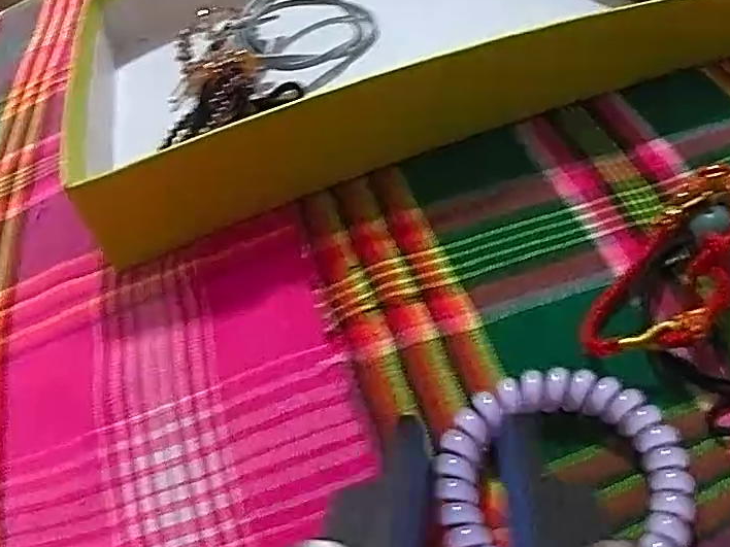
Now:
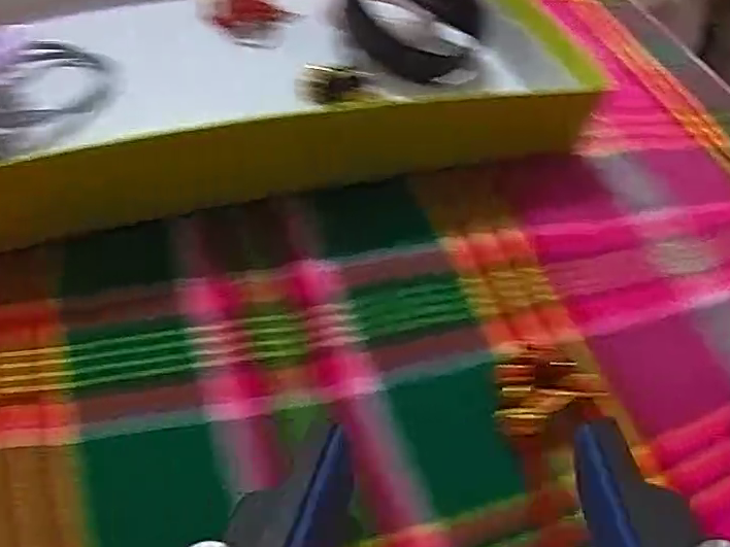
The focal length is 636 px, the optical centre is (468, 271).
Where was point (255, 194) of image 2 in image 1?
[577, 93]
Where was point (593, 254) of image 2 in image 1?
out of view
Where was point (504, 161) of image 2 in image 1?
out of view
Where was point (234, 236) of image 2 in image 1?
[571, 131]
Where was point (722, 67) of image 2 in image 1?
out of view
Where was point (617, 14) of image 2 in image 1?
out of view
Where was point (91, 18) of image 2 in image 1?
out of view
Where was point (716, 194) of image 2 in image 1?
out of view
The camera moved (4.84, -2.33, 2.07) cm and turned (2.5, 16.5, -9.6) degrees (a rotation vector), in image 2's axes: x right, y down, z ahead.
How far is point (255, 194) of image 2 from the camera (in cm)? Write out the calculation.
Same point in image 1: (577, 93)
Lens distortion: too large to triangulate
Estimated depth ~ 17.6 cm
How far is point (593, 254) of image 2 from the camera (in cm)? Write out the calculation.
Same point in image 1: out of view, so can't triangulate
Estimated depth ~ 20.7 cm
